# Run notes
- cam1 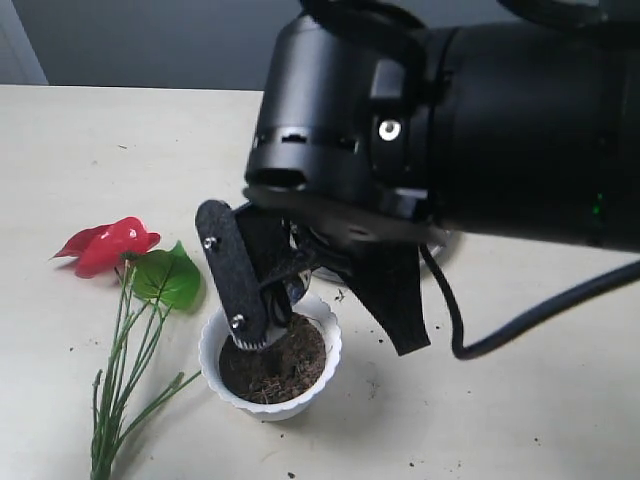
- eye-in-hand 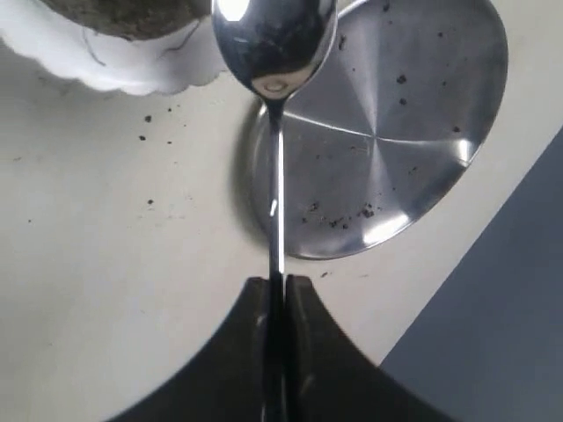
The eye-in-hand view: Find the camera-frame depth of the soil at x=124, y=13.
about 18.1 centimeters

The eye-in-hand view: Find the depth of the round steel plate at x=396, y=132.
about 38.9 centimeters

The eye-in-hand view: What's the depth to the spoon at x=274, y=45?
about 11.2 centimeters

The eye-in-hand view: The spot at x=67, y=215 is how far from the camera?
about 28.6 centimeters

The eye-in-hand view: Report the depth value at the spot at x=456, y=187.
about 49.2 centimeters

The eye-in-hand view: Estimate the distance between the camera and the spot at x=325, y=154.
about 36.4 centimeters

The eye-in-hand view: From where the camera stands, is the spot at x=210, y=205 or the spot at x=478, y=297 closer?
the spot at x=210, y=205

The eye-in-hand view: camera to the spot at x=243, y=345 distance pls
about 8.1 centimeters

